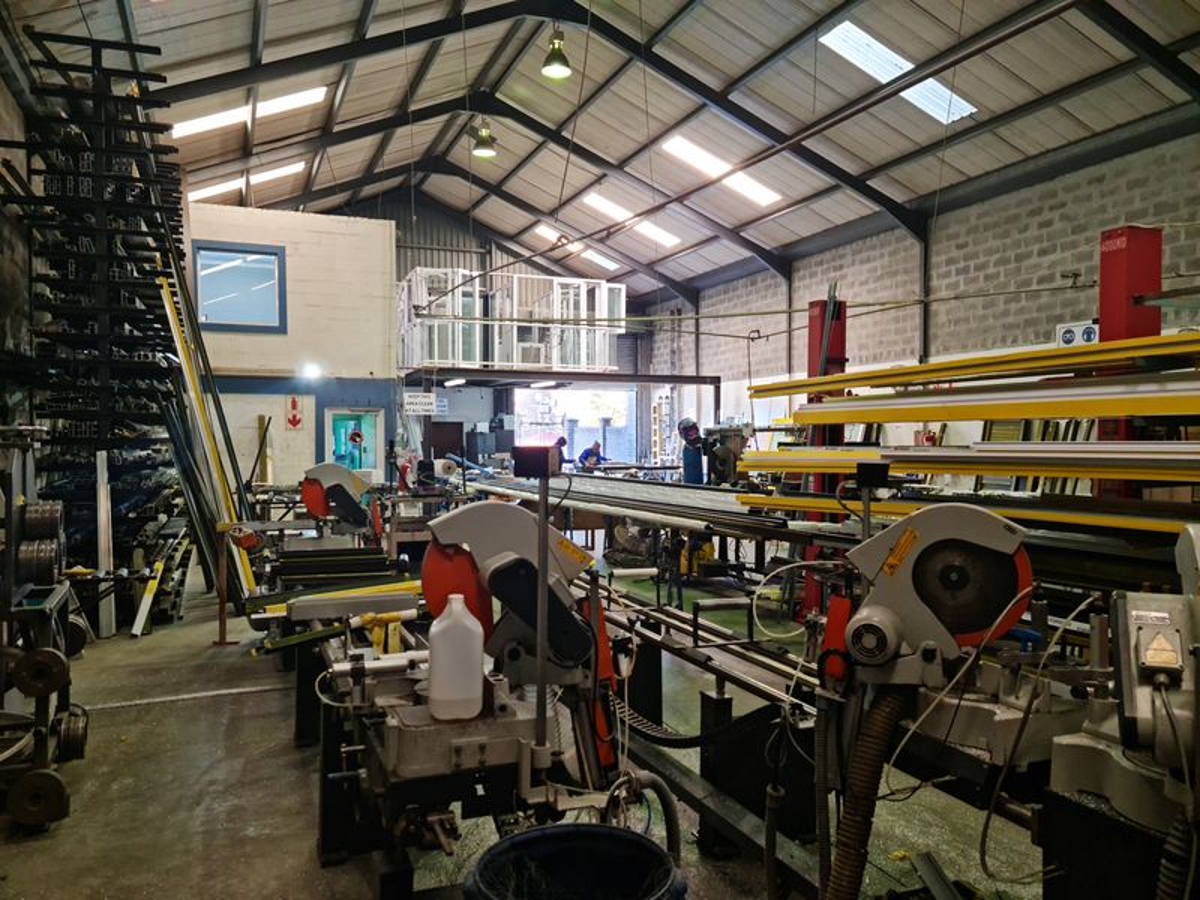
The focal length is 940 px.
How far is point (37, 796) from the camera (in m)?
3.660
